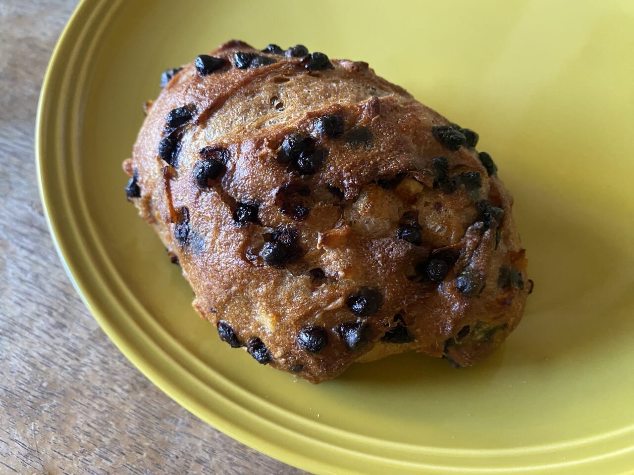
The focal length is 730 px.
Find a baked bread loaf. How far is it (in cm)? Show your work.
Pixel: (326, 212)
Edge pixels: (146, 110), (516, 319)
Size in pixels = sqrt((516 - 146)^2 + (319 - 110)^2) = 425 px
Physical size ≈ 11.0 cm
Depth = focal length * physical size / size in pixels = 730 * 11.0 / 425 = 18.9 cm
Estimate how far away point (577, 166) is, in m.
0.228
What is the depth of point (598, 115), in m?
0.232
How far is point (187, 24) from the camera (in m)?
0.268
